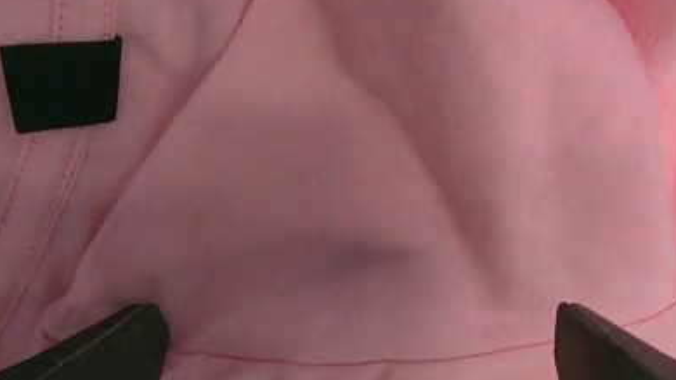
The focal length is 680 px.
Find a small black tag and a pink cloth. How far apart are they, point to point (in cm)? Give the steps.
Small black tag: pixel (63, 85), depth ~ 12.7 cm
Pink cloth: pixel (448, 91), depth ~ 14.7 cm
Gap in the image plane ~ 7.5 cm
Depth gap = 14.7 - 12.7 = 2.0 cm
Straight-line distance = sqrt(gap in the image plane**2 + depth gap**2) = sqrt(7.5**2 + 2.0**2) = 7.8 cm
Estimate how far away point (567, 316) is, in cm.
13.8
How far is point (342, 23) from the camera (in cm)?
14.4
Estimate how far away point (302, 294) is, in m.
0.16
